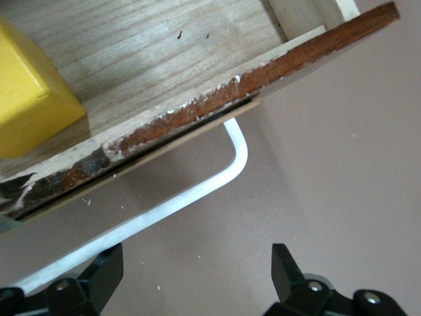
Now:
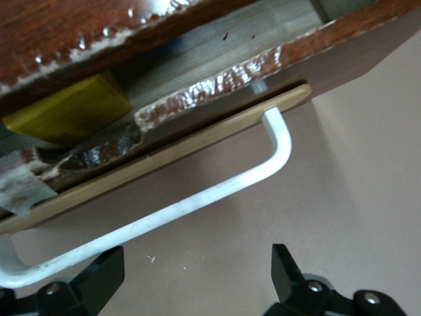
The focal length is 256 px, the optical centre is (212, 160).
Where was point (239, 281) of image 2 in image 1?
[176, 213]
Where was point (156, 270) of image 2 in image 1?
[93, 211]
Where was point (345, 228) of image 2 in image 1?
[268, 157]
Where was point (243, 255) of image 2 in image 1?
[178, 189]
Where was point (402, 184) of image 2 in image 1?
[315, 117]
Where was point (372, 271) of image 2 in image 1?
[290, 192]
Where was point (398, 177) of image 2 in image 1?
[312, 111]
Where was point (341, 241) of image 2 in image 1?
[265, 170]
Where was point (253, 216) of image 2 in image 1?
[186, 152]
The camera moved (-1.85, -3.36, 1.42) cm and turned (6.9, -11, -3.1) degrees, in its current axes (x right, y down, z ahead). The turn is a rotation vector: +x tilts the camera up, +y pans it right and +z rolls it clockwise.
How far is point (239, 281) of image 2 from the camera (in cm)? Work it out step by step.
In image 1: (176, 213)
Lens distortion: small
Without the rotation = (176, 213) rotated by (-6.9, 11, 3.1) degrees = (221, 245)
Shift in y = 245 − 281 = -36 px
Pixels from centre = 245 − 160 = 85 px
Depth = (focal length × move down − pixels from centre × move ahead) / shift = (256 × (-3.36) − 85 × 1.42) / (-36) = (-860.16 − 120.7) / (-36) = -980.86 / (-36) = 27.2 cm
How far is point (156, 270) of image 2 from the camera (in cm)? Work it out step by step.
In image 1: (93, 211)
Lens distortion: small
Without the rotation = (93, 211) rotated by (-6.9, 11, 3.1) degrees = (143, 234)
Shift in y = 234 − 270 = -36 px
Pixels from centre = 234 − 160 = 74 px
Depth = (focal length × move down − pixels from centre × move ahead) / shift = (256 × (-3.36) − 74 × 1.42) / (-36) = (-860.16 − 105.08) / (-36) = -965.24 / (-36) = 26.8 cm
